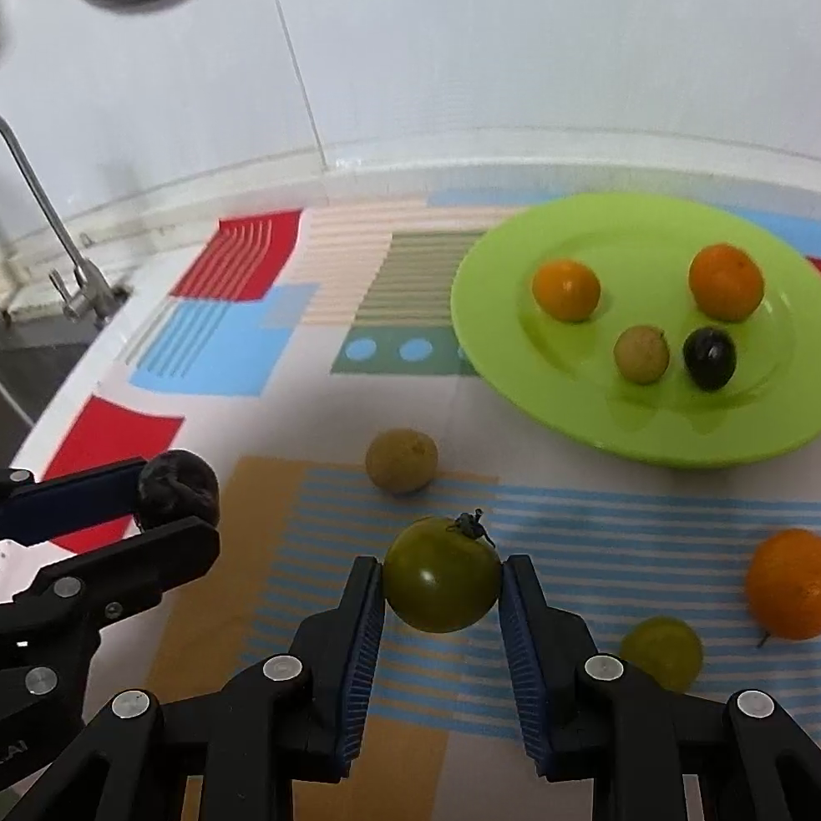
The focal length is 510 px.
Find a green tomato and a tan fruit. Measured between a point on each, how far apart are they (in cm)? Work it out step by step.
Green tomato: pixel (442, 585), depth ≈ 11.0 cm
Tan fruit: pixel (402, 460), depth ≈ 19.8 cm
Offset across the image ≈ 2.8 cm
Depth offset = 19.8 − 11.0 = 8.8 cm
Total distance = √(offset across the image² + depth offset²) = √(2.8² + 8.8²) = 9.2 cm
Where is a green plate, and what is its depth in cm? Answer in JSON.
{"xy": [802, 408], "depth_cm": 18.6}
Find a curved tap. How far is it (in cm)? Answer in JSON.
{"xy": [40, 198], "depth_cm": 29.5}
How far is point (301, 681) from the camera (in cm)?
7.5
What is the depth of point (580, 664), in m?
0.079
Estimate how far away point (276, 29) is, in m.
0.264
